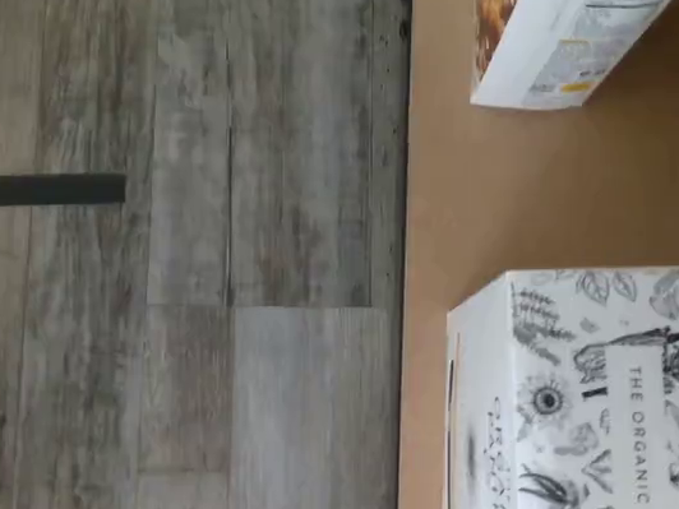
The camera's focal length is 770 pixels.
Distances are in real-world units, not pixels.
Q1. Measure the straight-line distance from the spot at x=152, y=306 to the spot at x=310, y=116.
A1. roughly 15.0 cm

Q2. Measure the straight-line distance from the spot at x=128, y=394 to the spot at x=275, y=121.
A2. roughly 18.6 cm

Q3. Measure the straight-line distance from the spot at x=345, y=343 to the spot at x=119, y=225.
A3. roughly 15.4 cm

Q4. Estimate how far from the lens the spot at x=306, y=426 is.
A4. roughly 45.3 cm

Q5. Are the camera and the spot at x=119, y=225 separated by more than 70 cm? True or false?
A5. false

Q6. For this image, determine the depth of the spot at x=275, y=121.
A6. roughly 48.0 cm

